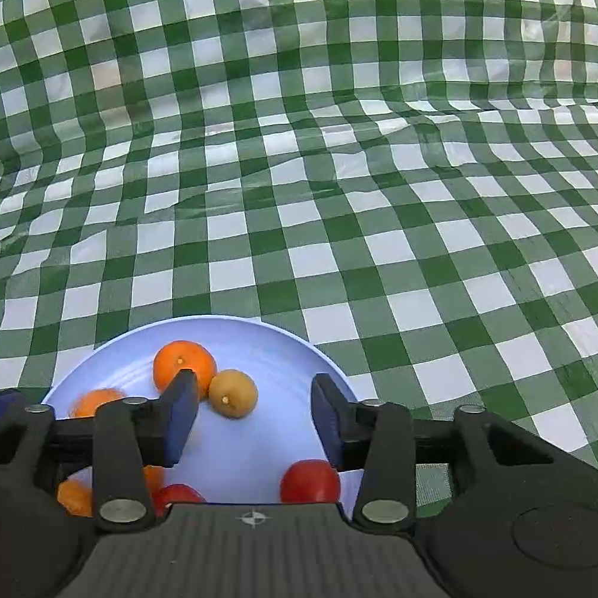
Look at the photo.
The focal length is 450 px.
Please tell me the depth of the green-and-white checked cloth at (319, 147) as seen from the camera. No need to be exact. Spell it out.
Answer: forty-two centimetres
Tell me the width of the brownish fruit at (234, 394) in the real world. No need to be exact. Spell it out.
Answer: three centimetres
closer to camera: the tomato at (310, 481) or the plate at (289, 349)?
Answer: the tomato
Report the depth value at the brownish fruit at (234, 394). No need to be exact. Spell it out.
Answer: twenty-three centimetres
